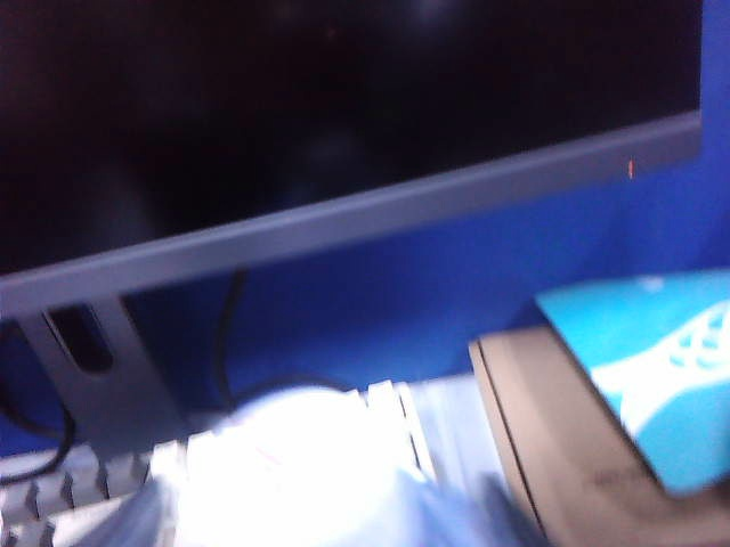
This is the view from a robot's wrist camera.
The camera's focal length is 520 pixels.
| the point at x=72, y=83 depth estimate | 168 mm |
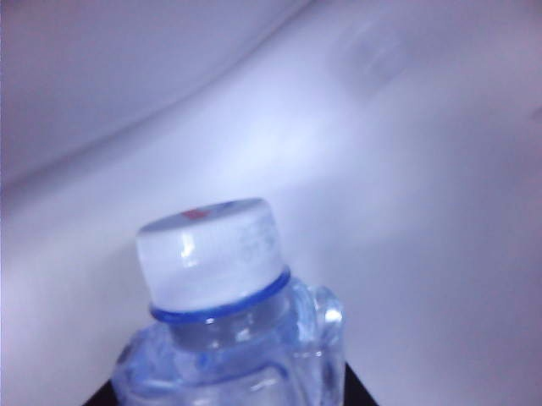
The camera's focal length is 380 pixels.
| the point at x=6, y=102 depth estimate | 132 mm |
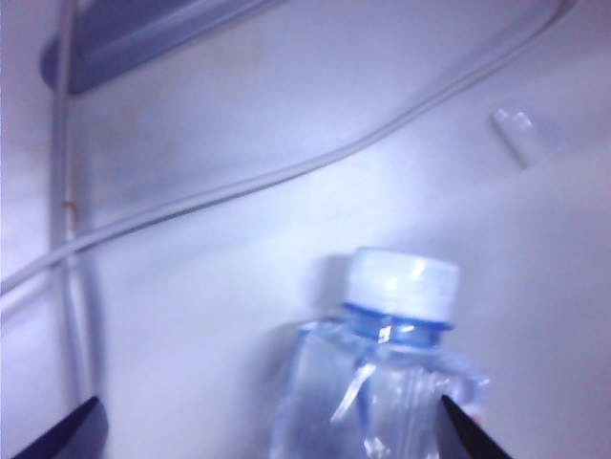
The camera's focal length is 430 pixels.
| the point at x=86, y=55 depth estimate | 146 mm |
